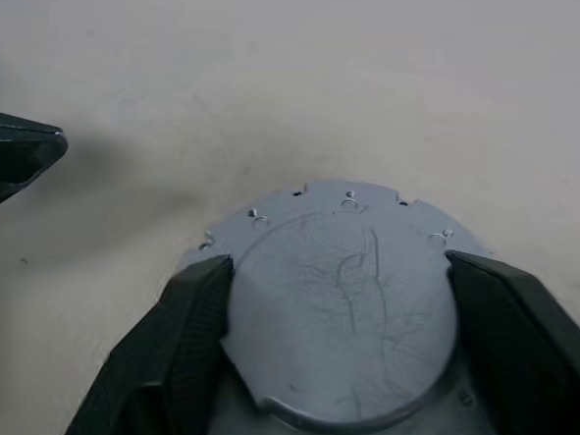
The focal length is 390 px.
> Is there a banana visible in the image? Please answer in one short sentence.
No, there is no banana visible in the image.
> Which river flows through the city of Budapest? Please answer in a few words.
The Danube River
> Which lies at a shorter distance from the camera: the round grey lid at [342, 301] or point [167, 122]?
the round grey lid at [342, 301]
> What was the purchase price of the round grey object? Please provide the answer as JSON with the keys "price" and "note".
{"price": null, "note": "The price cannot be determined from the photo."}
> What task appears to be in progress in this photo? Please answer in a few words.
Gripping or turning a round part
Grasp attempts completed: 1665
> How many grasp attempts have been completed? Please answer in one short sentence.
A total of 1665 grasp attempts have been completed.
